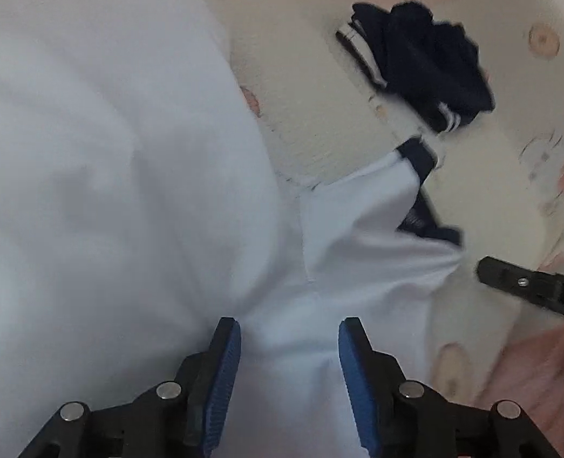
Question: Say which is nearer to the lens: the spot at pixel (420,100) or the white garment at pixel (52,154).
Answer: white garment at pixel (52,154)

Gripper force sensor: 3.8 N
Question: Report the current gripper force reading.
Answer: The gripper force sensor reads 3.8 N.

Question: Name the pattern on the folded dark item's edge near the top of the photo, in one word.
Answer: Striped

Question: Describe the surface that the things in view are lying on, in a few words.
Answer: A pale, patterned fabric surface

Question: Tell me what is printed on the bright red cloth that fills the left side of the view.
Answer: The cloth filling the left side is white, not red, and no print is visible on it.

